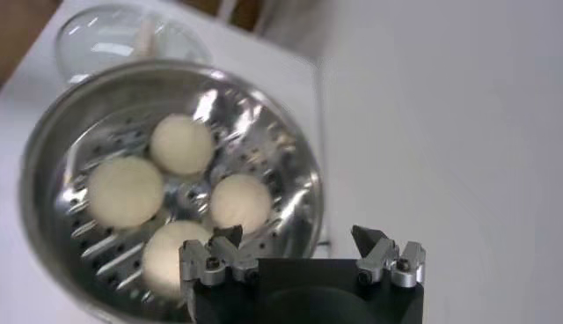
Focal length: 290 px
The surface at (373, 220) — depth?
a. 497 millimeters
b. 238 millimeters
a. 497 millimeters
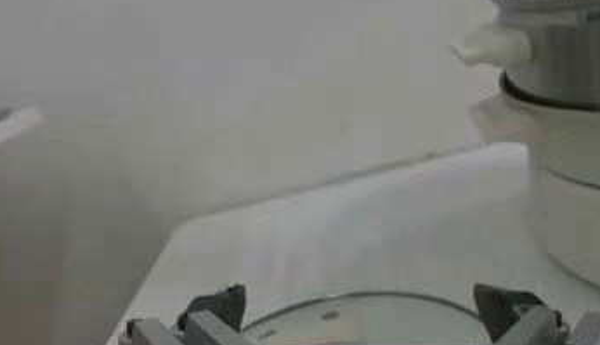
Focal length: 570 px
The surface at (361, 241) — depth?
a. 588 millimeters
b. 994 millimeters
a. 588 millimeters
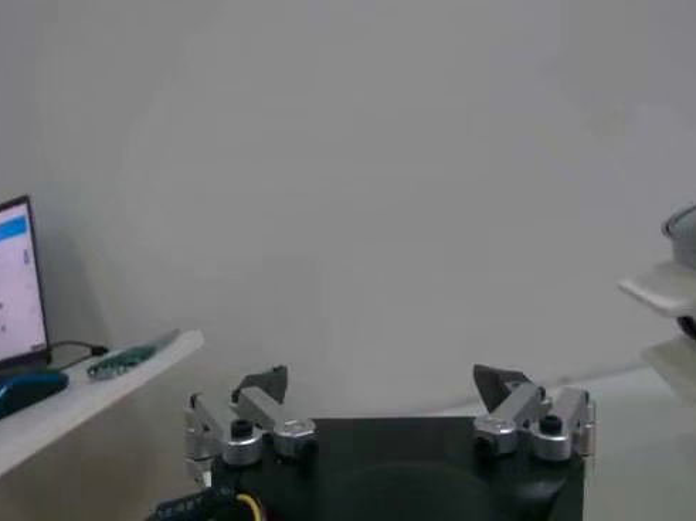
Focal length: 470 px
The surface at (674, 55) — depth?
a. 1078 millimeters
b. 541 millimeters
b. 541 millimeters
